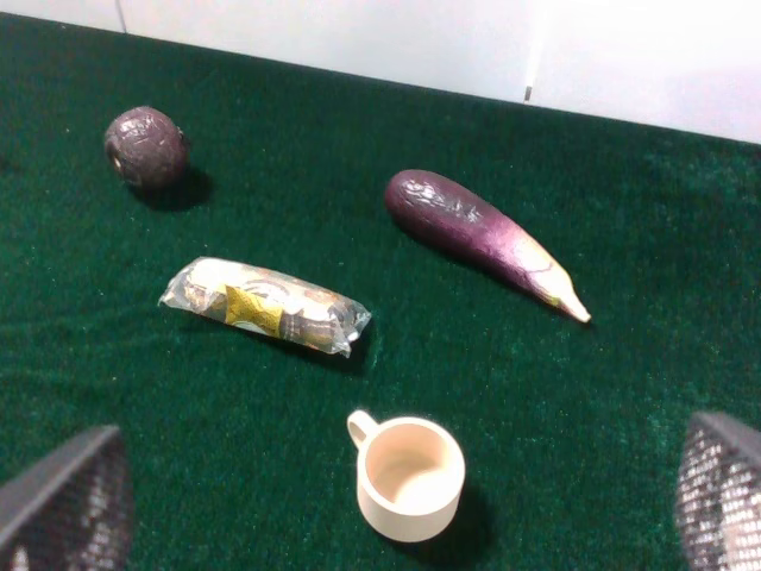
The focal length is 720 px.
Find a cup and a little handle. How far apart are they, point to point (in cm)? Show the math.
Cup: at (410, 464), depth ≈ 40.6 cm
Little handle: at (360, 425), depth ≈ 39.4 cm
Difference in the image plane ≈ 3.7 cm
Depth difference = 40.6 − 39.4 = 1.2 cm
Distance = √(difference in the image plane² + depth difference²) = √(3.7² + 1.2²) = 3.9 cm
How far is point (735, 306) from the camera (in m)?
0.51
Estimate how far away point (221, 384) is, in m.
0.45
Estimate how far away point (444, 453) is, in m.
0.39
